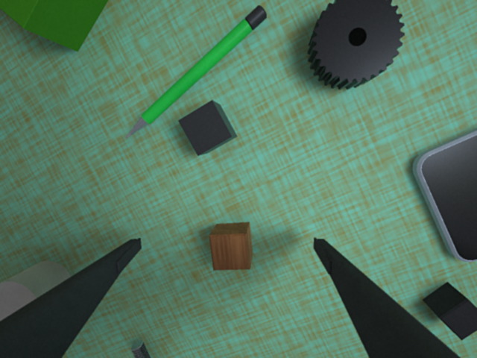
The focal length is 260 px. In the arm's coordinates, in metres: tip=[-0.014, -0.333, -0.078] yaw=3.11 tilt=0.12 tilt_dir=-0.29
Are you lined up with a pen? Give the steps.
Pen: pixel (201, 68)
Where the gripper would land: (228, 240)
Error right in the picture ≈ -0.017 m
Error up in the picture ≈ 0.108 m
Picture right, in the arm's axes = (cos(yaw), sin(yaw)) = (cos(3.11), sin(3.11)) = (-1.000, 0.032)
Picture up, in the arm's axes = (-sin(yaw), cos(yaw)) = (-0.032, -1.000)
Move = error right × picture right + error up × picture up = -0.017 × (-1.000, 0.032) + 0.108 × (-0.032, -1.000) = (0.014, -0.109) m
Target = tip + move = (-0.014, -0.333) + (0.014, -0.109) = (0.000, -0.442) m
Distance to move = √(0.014² + (-0.109)²) = 0.110 m
Lined up (within 0.02 m)? 0.110 ≥ 0.02, so no
